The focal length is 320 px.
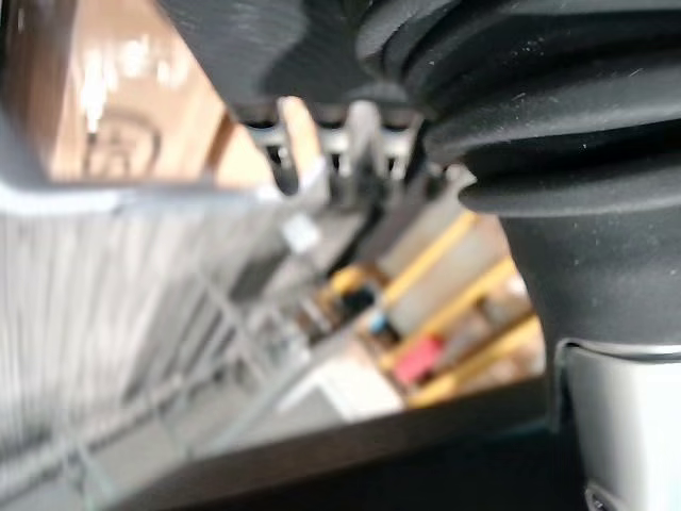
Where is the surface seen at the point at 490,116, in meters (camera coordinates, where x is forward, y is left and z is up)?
(0.058, -0.025, 0.027)

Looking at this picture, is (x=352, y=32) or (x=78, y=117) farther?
(x=78, y=117)

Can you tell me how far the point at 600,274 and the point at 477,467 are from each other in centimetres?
11.4

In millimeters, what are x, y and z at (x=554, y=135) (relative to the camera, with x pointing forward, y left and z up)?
(57, -36, 23)

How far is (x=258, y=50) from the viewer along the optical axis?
0.082m

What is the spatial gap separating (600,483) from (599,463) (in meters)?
0.016

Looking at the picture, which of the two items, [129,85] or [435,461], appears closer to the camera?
[435,461]

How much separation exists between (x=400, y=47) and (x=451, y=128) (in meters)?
0.020

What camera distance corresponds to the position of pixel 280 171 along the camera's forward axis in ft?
0.490

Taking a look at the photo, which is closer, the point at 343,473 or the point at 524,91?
the point at 524,91

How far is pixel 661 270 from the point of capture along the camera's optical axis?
0.204 ft

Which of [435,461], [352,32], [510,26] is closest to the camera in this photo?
[510,26]

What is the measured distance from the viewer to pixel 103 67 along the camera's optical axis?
0.265m

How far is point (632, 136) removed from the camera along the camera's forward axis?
52mm

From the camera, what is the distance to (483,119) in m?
0.059

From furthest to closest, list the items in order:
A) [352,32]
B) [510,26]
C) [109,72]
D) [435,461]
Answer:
[109,72], [435,461], [352,32], [510,26]

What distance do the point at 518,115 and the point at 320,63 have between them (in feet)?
0.188

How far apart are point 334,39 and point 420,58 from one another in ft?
0.086

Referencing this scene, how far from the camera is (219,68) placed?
8.7 centimetres

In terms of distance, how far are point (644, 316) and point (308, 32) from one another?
98 mm

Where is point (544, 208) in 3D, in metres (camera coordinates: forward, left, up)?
(0.061, -0.037, 0.011)

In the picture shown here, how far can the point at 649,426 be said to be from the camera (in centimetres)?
7.6

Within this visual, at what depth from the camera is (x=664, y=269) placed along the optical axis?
0.204 ft
